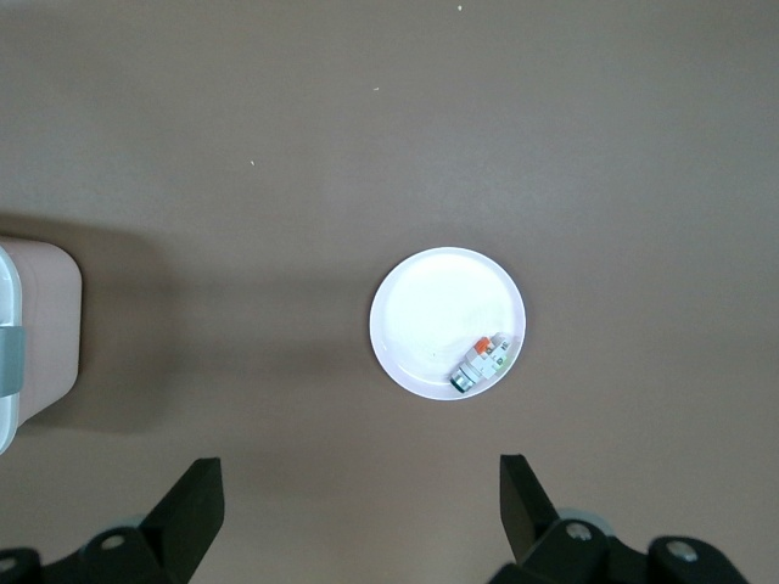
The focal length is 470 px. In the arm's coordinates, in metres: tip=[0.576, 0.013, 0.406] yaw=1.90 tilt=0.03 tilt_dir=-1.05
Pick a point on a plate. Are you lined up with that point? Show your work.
Plate: pixel (444, 298)
Going straight down, the gripper lands at: (390, 302)
Error right in the picture ≈ 0.065 m
Error up in the picture ≈ 0.004 m
Picture right, in the arm's axes = (cos(yaw), sin(yaw)) = (cos(1.90), sin(1.90)) = (-0.323, 0.946)
Picture up, in the arm's axes = (-sin(yaw), cos(yaw)) = (-0.946, -0.323)
Move = error right × picture right + error up × picture up = 0.065 × (-0.323, 0.946) + 0.004 × (-0.946, -0.323) = (-0.025, 0.060) m
Goal = tip + move = (0.576, 0.013) + (-0.025, 0.060) = (0.551, 0.073) m
Length of the move = √((-0.025)² + 0.060²) = 0.065 m
Lined up (within 0.02 m)? 0.065 ≥ 0.02, so no
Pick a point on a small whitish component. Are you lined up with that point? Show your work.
Small whitish component: pixel (485, 358)
Going straight down, the gripper lands at: (390, 302)
Error right in the picture ≈ 0.109 m
Error up in the picture ≈ -0.062 m
Picture right, in the arm's axes = (cos(yaw), sin(yaw)) = (cos(1.90), sin(1.90)) = (-0.323, 0.946)
Picture up, in the arm's axes = (-sin(yaw), cos(yaw)) = (-0.946, -0.323)
Move = error right × picture right + error up × picture up = 0.109 × (-0.323, 0.946) + (-0.062) × (-0.946, -0.323) = (0.023, 0.123) m
Goal = tip + move = (0.576, 0.013) + (0.023, 0.123) = (0.599, 0.136) m
Length of the move = √(0.023² + 0.123²) = 0.125 m
Lined up (within 0.02 m)? 0.125 ≥ 0.02, so no
